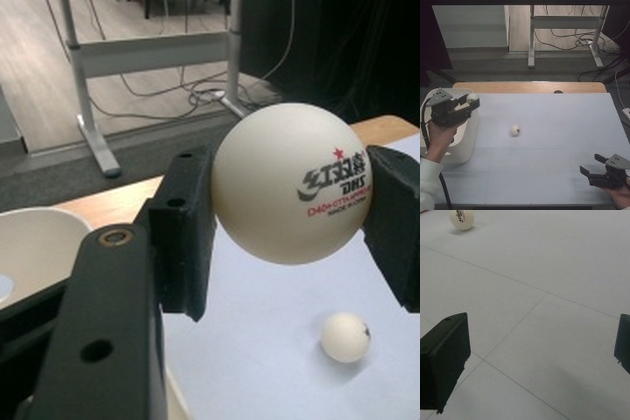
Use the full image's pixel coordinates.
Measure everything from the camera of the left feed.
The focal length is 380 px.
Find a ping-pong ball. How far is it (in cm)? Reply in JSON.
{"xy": [291, 193], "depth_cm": 9.6}
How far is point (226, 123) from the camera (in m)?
2.020
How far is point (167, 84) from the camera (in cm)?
231.3
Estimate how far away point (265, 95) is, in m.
2.301
